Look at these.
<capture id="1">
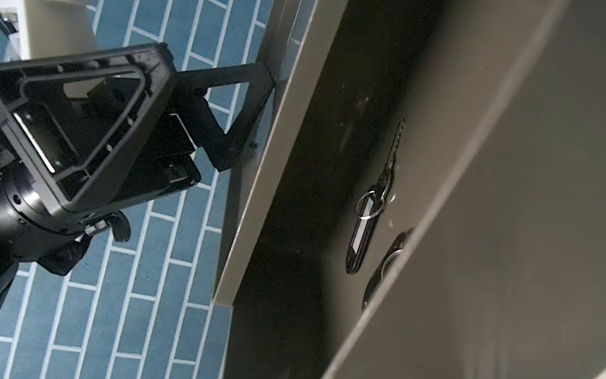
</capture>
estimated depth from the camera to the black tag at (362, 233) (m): 0.23
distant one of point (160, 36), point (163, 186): point (160, 36)
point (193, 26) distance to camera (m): 0.76
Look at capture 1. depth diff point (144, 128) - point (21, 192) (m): -0.07
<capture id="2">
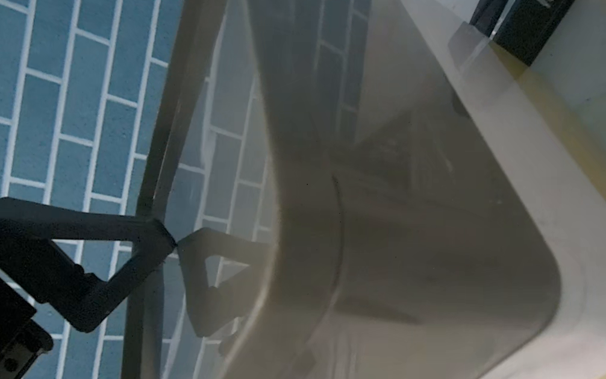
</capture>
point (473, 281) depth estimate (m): 0.07
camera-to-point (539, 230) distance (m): 0.09
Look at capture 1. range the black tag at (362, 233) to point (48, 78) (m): 0.16
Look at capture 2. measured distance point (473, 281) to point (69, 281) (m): 0.19
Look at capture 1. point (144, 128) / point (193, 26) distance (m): 0.59
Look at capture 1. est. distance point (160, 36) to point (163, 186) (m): 0.53
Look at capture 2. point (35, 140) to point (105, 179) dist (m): 0.08
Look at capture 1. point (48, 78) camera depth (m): 0.22
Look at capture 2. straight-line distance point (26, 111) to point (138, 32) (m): 0.17
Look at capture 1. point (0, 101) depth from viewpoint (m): 0.22
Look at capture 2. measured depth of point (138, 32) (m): 0.65
